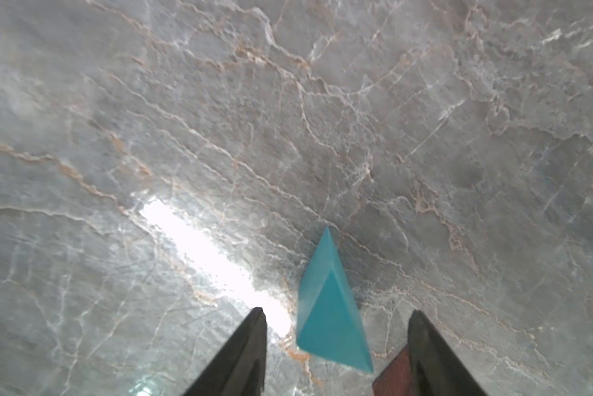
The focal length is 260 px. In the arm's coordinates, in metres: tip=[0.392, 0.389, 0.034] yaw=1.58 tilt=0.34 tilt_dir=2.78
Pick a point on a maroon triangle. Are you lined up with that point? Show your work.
Maroon triangle: pixel (392, 390)
Spot straight below the gripper: (329, 293)
Offset right in the picture ≈ 0.028 m
Offset up in the picture ≈ -0.042 m
Picture right, in the arm's axes = (cos(yaw), sin(yaw)) = (cos(1.58), sin(1.58)) = (-0.009, 1.000)
Picture up, in the arm's axes = (-sin(yaw), cos(yaw)) = (-1.000, -0.009)
Move = offset right · picture right + offset up · picture up = 0.028 · (-0.009, 1.000) + (-0.042) · (-1.000, -0.009) = (0.042, 0.028) m
Goal = tip + move = (0.392, 0.389) + (0.042, 0.028) = (0.434, 0.417) m
Length of the move = √(0.042² + 0.028²) = 0.050 m
Lined up (within 0.02 m)? 0.050 ≥ 0.02, so no
